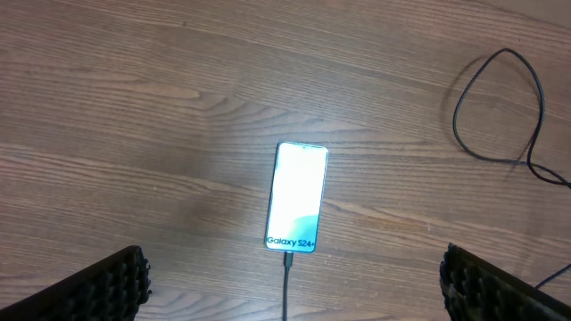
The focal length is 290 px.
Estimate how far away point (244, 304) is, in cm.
41.8
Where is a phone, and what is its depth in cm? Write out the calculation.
Location: (298, 185)
Endpoints: (289, 250), (304, 144)
Span in the image = sqrt((304 - 289)^2 + (250 - 144)^2) = 107 px
Physical span ≈ 15.6 cm
Depth = focal length * physical span / span in the image = 290 * 15.6 / 107 = 42.3 cm
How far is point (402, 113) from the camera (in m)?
0.47
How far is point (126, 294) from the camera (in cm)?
8.2
